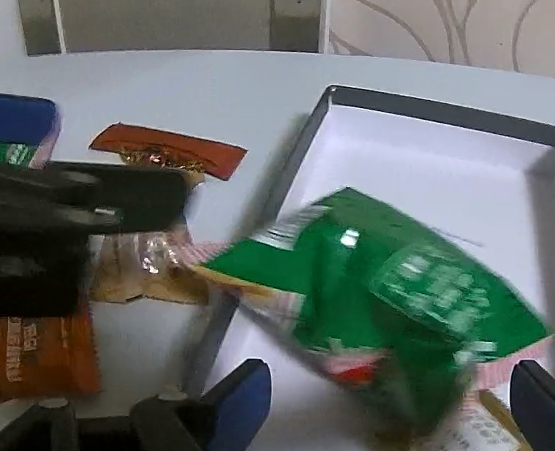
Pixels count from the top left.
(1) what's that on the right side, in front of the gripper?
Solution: a green wrapped packet
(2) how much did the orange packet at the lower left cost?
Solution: can't tell the price from the photo.
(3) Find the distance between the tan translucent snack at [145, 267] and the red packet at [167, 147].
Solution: Approx. 123 millimeters
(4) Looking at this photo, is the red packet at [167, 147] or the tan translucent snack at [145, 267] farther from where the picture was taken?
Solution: The red packet
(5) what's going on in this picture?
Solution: a blurry green packet is over a white box with a dark rim, with other wrapped items on a white table to the left and dark gripper parts in the foreground.
